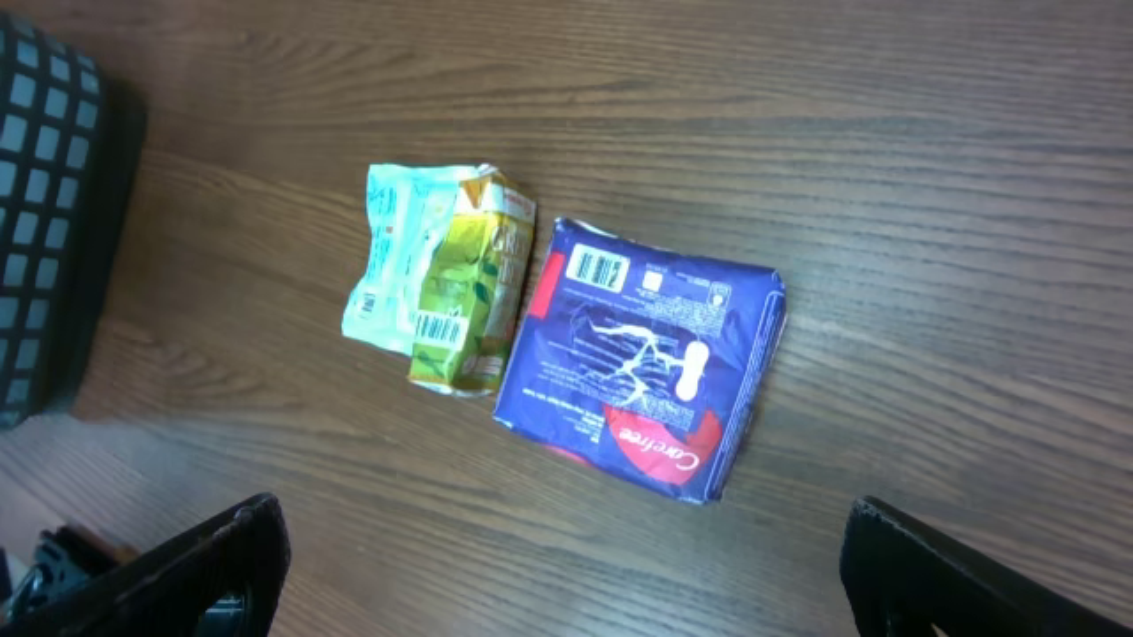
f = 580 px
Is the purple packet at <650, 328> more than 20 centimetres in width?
no
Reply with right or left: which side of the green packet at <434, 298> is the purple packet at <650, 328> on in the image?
right
